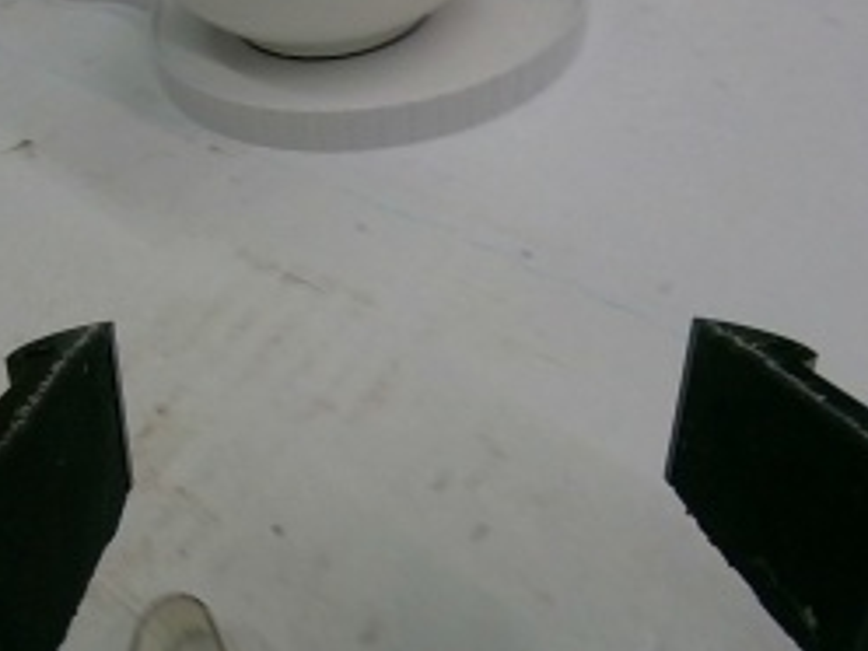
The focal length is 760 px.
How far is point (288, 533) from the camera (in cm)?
16.9
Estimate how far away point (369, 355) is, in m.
0.20
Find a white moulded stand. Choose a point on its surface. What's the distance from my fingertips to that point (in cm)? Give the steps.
Where the fingertips would meet: pixel (398, 452), depth: about 11.2 cm
White moulded stand: pixel (418, 89), depth: about 24.6 cm
Ahead = object depth - fingertip depth = 24.6 - 11.2 = 13.4 cm
Right of the fingertips: about 1.7 cm
Down from the fingertips: about -11.0 cm
Total distance = sqrt(ahead^2 + right^2 + down^2) = sqrt(13.4^2 + 1.7^2 + (-11.0)^2) = 17.4 cm
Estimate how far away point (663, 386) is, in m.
0.18
